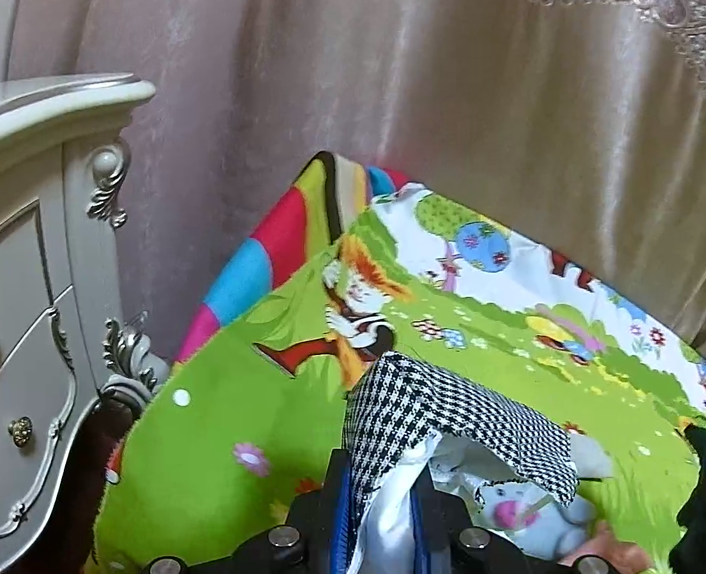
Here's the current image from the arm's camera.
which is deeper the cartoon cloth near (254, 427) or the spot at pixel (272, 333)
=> the spot at pixel (272, 333)
